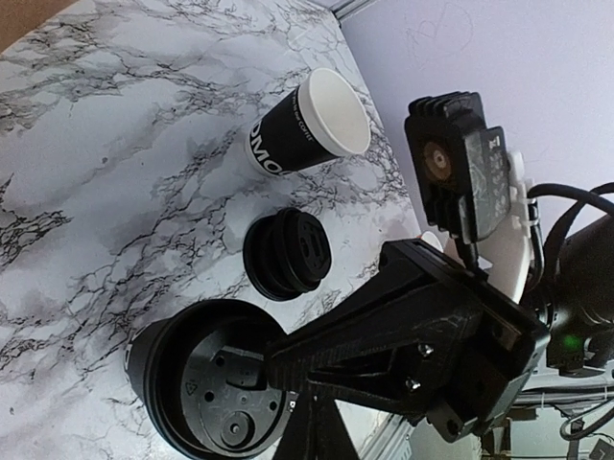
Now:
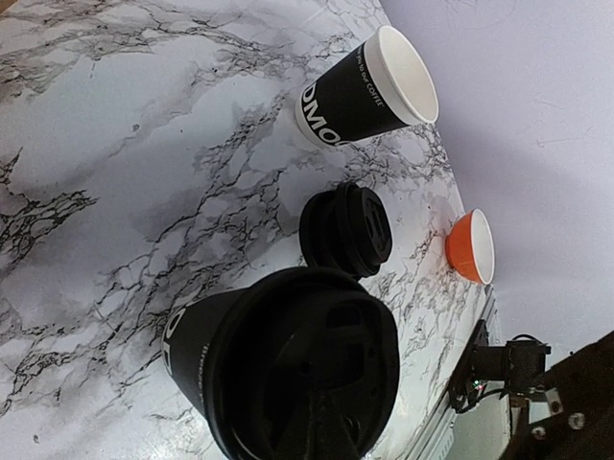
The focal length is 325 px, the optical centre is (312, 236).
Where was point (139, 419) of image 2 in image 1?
[98, 401]
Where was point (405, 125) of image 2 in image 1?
[335, 156]
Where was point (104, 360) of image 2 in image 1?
[71, 349]
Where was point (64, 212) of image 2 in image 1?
[45, 227]
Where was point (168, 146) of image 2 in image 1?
[130, 176]
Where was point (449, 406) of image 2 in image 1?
[404, 420]
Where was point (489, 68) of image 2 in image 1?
hidden
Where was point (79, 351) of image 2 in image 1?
[51, 339]
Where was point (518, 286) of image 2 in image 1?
hidden
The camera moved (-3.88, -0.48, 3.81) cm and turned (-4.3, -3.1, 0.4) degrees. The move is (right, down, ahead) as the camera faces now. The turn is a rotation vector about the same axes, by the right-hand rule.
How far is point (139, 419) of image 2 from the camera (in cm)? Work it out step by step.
In image 1: (98, 401)
Lens distortion: too large to triangulate
Depth ≈ 15.4 cm
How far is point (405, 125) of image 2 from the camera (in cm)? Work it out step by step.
In image 1: (335, 156)
Lens distortion: too large to triangulate
Depth ≈ 24.3 cm
